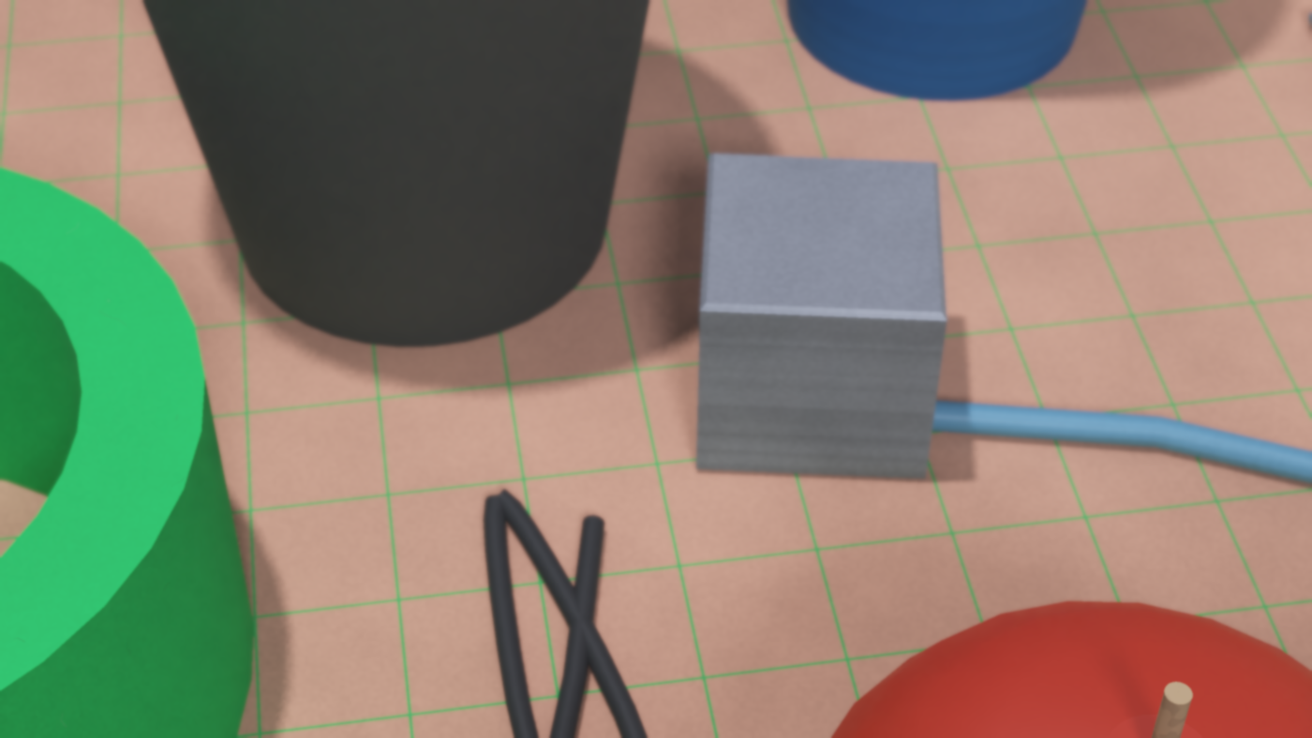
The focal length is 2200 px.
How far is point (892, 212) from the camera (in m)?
0.310
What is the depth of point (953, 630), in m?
0.299
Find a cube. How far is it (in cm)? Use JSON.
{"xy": [820, 316], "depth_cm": 29.6}
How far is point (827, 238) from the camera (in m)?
0.306
